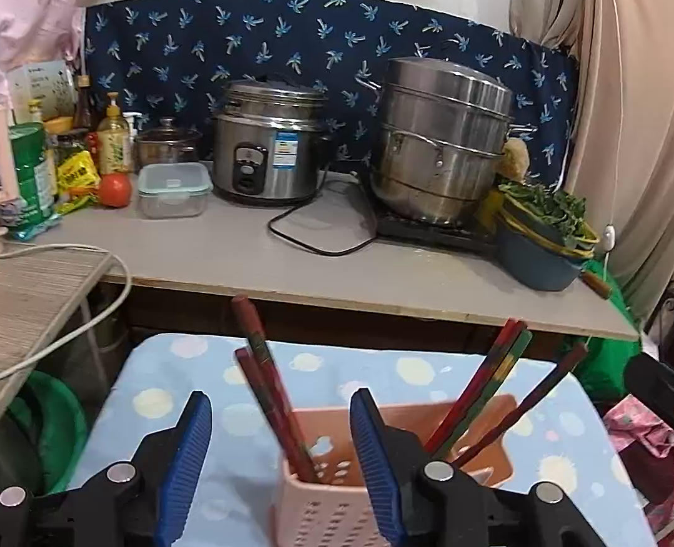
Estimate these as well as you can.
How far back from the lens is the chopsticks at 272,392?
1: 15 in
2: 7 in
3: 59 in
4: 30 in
2
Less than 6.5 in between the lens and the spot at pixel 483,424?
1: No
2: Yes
1
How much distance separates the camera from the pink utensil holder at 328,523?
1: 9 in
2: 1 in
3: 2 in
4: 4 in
1
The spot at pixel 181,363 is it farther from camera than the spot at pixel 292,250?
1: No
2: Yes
1
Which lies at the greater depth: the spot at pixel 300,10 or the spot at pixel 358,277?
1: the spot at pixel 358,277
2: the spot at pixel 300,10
2
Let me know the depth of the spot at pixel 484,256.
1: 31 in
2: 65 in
1
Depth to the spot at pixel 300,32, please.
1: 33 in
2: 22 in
1
